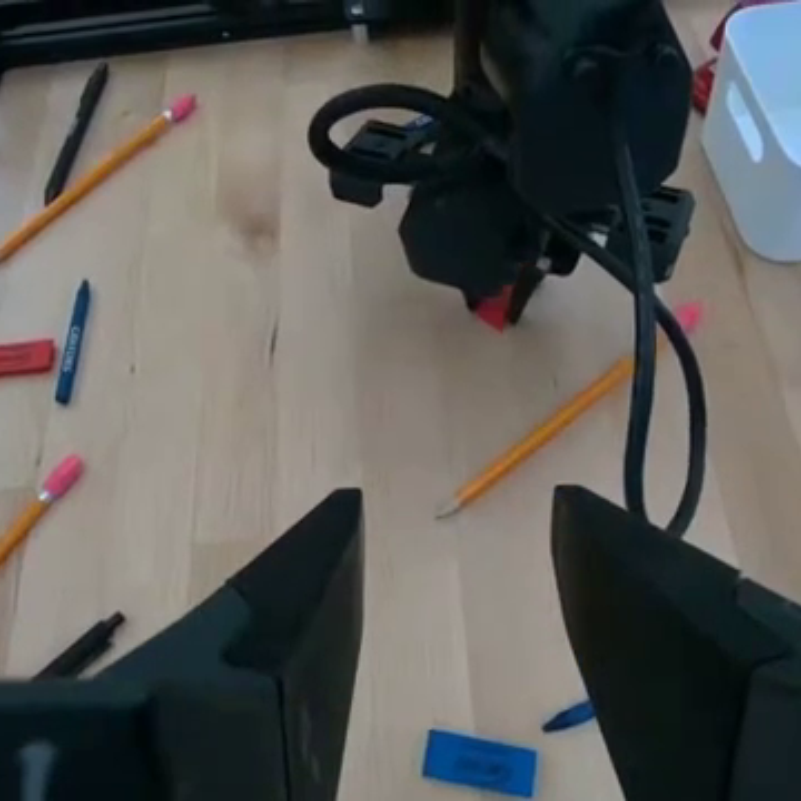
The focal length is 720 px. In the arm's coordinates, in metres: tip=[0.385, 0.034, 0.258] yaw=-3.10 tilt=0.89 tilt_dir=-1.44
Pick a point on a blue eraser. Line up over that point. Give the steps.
Blue eraser: pixel (477, 764)
Spot straight below the gripper: (477, 718)
Gap right in the image ≈ -0.001 m
Gap up in the image ≈ -0.020 m
Image right, in the arm's axes = (cos(yaw), sin(yaw)) = (cos(-3.10), sin(-3.10)) = (-0.999, -0.042)
Image up, in the arm's axes = (-sin(yaw), cos(yaw)) = (0.042, -0.999)
Move = gap right * image right + gap up * image up = -0.001 * (-0.999, -0.042) + (-0.020) * (0.042, -0.999) = (0.000, 0.020) m
New position = tip + move = (0.385, 0.034) + (0.000, 0.020) = (0.385, 0.054) m
Distance to move = sqrt(0.000^2 + 0.020^2) = 0.02000 m
Already lined up (within 0.02 m)? 0.02000 >= 0.02, so no
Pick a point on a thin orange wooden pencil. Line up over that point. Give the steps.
Thin orange wooden pencil: pixel (517, 452)
Spot straight below the gripper: (477, 718)
Gap right in the image ≈ 0.029 m
Gap up in the image ≈ 0.133 m
Image right, in the arm's axes = (cos(yaw), sin(yaw)) = (cos(-3.10), sin(-3.10)) = (-0.999, -0.042)
Image up, in the arm's axes = (-sin(yaw), cos(yaw)) = (0.042, -0.999)
Move = gap right * image right + gap up * image up = 0.029 * (-0.999, -0.042) + 0.133 * (0.042, -0.999) = (-0.023, -0.134) m
New position = tip + move = (0.385, 0.034) + (-0.023, -0.134) = (0.362, -0.100) m
Distance to move = sqrt((-0.023)^2 + (-0.134)^2) = 0.136 m
Already lined up (within 0.02 m)? 0.136 >= 0.02, so no
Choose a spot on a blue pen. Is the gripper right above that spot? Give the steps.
Blue pen: pixel (81, 297)
Spot straight below the gripper: (477, 718)
Gap right in the image ≈ -0.245 m
Gap up in the image ≈ 0.251 m
Image right, in the arm's axes = (cos(yaw), sin(yaw)) = (cos(-3.10), sin(-3.10)) = (-0.999, -0.042)
Image up, in the arm's axes = (-sin(yaw), cos(yaw)) = (0.042, -0.999)
Move = gap right * image right + gap up * image up = -0.245 * (-0.999, -0.042) + 0.251 * (0.042, -0.999) = (0.255, -0.240) m
New position = tip + move = (0.385, 0.034) + (0.255, -0.240) = (0.640, -0.206) m
Distance to move = sqrt(0.255^2 + (-0.240)^2) = 0.350 m
Lined up (within 0.02 m)? 0.350 >= 0.02, so no
